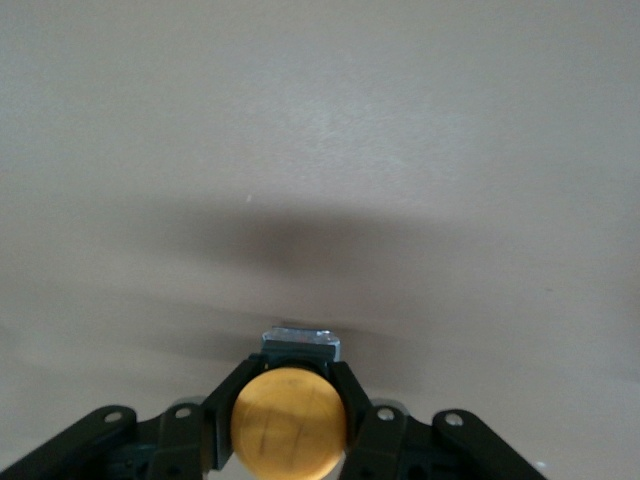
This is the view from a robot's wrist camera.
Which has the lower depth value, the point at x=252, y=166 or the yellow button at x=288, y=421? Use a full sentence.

Of the point at x=252, y=166 and the yellow button at x=288, y=421, nearest the camera position is the yellow button at x=288, y=421.

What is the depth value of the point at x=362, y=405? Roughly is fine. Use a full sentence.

The point at x=362, y=405 sits 12 centimeters from the camera.

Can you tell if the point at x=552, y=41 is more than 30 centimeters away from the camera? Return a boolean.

False

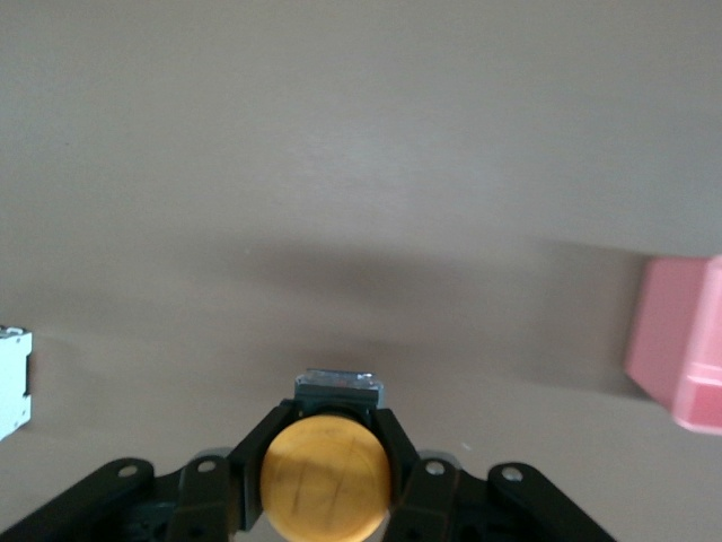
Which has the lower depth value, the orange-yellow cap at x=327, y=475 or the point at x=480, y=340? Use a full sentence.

Of the orange-yellow cap at x=327, y=475 and the point at x=480, y=340, nearest the camera position is the orange-yellow cap at x=327, y=475.

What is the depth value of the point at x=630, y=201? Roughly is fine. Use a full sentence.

The point at x=630, y=201 sits 32 centimeters from the camera.

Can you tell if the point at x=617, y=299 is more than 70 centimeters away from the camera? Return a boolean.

False

